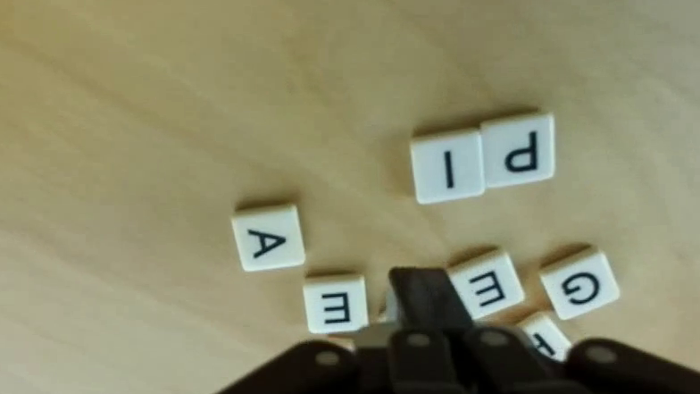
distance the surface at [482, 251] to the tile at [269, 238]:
6 centimeters
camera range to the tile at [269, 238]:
19 centimeters
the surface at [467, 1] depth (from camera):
17 centimeters
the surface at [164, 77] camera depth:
17 centimeters
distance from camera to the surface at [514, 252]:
20 centimeters
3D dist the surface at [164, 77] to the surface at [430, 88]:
7 centimeters
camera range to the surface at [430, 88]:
17 centimeters
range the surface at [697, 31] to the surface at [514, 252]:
7 centimeters
